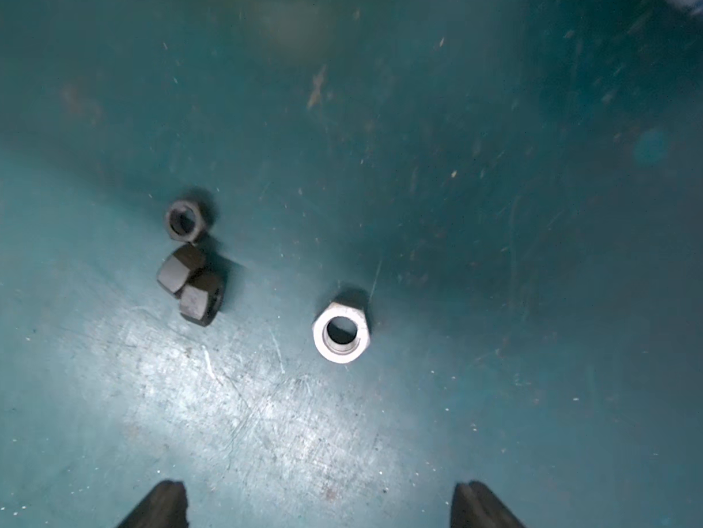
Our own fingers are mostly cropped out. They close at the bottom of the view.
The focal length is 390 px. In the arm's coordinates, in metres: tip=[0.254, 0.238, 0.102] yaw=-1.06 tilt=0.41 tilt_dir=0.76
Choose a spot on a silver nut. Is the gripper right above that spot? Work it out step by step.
Silver nut: pixel (340, 332)
Going straight down, the gripper lands at: (329, 389)
Error right in the picture ≈ 0.005 m
Error up in the picture ≈ 0.026 m
Picture right, in the arm's axes = (cos(yaw), sin(yaw)) = (cos(-1.06), sin(-1.06)) = (0.489, -0.872)
Picture up, in the arm's axes = (-sin(yaw), cos(yaw)) = (0.872, 0.489)
Move = error right × picture right + error up × picture up = 0.005 × (0.489, -0.872) + 0.026 × (0.872, 0.489) = (0.025, 0.008) m
Goal = tip + move = (0.254, 0.238) + (0.025, 0.008) = (0.279, 0.246) m
Length of the move = √(0.025² + 0.008²) = 0.026 m
Lined up (within 0.02 m)? 0.026 ≥ 0.02, so no
